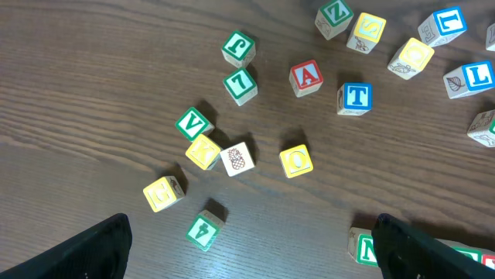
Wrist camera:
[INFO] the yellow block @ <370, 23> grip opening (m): 0.030
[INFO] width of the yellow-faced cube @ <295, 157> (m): 0.031
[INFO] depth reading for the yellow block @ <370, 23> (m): 0.286
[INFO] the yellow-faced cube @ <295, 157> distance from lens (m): 0.275
